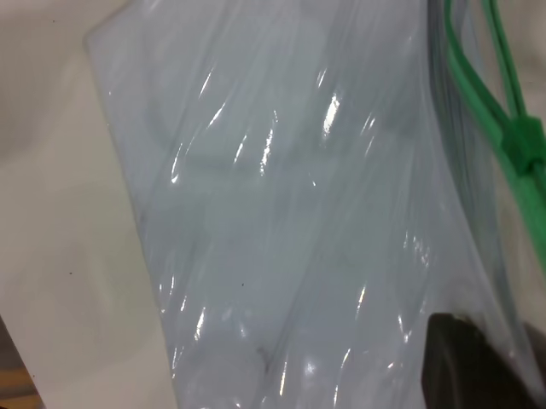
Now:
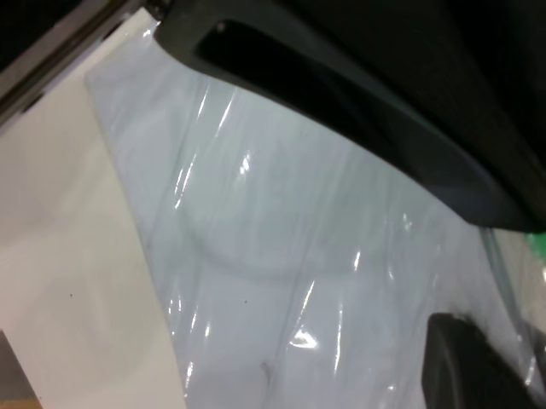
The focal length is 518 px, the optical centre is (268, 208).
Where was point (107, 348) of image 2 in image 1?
[105, 328]
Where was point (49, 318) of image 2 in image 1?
[45, 295]
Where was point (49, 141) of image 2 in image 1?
[48, 109]
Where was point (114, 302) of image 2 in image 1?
[115, 281]
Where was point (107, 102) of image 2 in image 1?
[111, 71]
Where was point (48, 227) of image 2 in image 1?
[45, 201]
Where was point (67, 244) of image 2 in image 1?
[66, 219]
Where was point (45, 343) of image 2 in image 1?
[40, 321]
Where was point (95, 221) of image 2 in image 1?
[95, 196]
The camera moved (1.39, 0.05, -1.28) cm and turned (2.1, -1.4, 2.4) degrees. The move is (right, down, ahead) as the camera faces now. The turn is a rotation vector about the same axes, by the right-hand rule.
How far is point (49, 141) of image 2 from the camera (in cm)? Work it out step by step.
In image 1: (48, 109)
Lens distortion: small
With the camera's turn undone = (48, 109) rotated by (-2.1, 1.4, -2.4) degrees = (61, 138)
Parallax in x = 61 - 49 = 12 px
Pixels from centre = 61 - 268 = -207 px
Depth = (focal length * move right - pixels from centre * move ahead) / parallax = (518 * 1.39 - (-207) * (-1.28)) / 12 = (720.02 - 264.96) / 12 = 455.06 / 12 = 37.9 cm
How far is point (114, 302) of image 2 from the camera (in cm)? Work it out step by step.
In image 1: (115, 281)
Lens distortion: small
With the camera's turn undone = (115, 281) rotated by (-2.1, 1.4, -2.4) degrees = (131, 306)
Parallax in x = 131 - 114 = 17 px
Pixels from centre = 131 - 268 = -137 px
Depth = (focal length * move right - pixels from centre * move ahead) / parallax = (518 * 1.39 - (-137) * (-1.28)) / 17 = (720.02 - 175.36) / 17 = 544.66 / 17 = 32.0 cm
